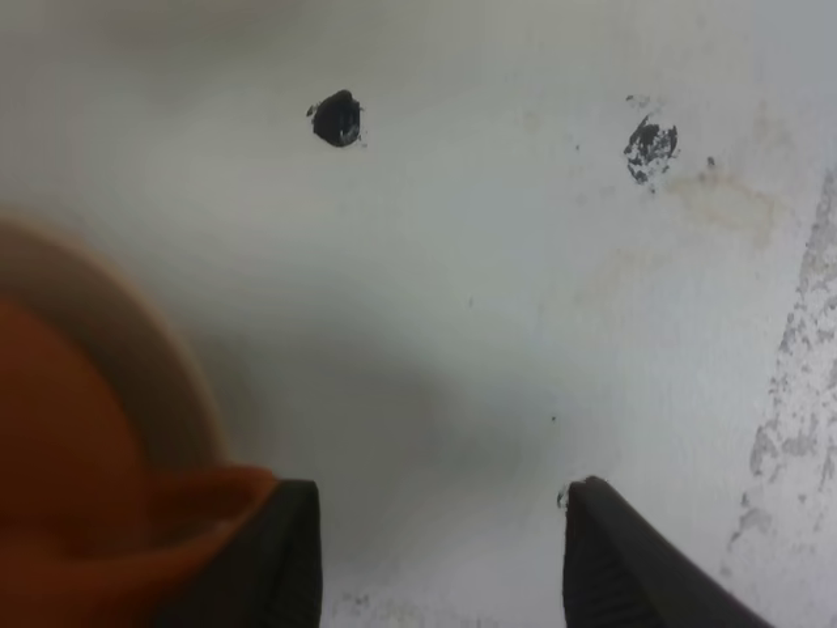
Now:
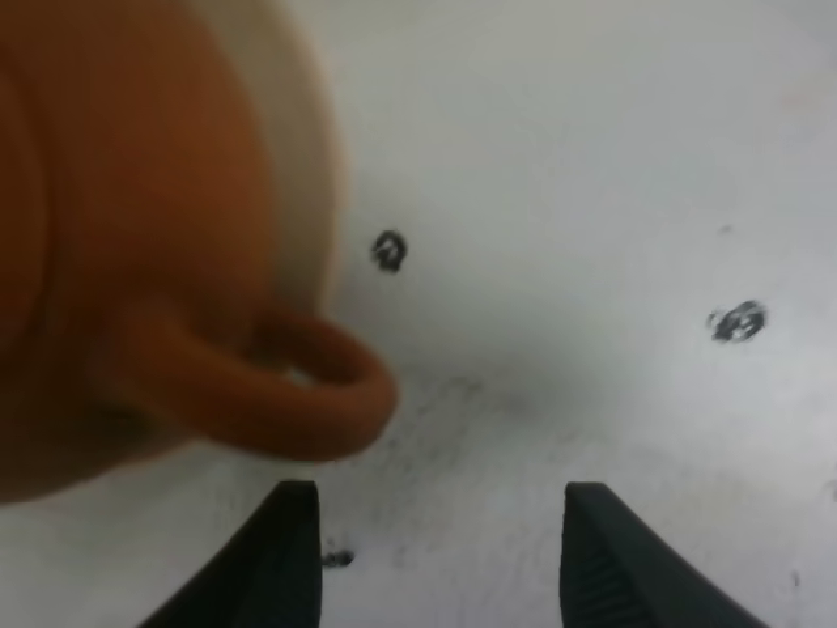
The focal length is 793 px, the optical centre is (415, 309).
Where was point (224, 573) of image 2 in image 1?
on the gripper
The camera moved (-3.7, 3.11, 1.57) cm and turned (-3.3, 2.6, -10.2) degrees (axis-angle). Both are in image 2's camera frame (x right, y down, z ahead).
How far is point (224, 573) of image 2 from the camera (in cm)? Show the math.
Match in image 1: it moves with the camera, so can't triangulate
Depth by eye ≈ 8.6 cm
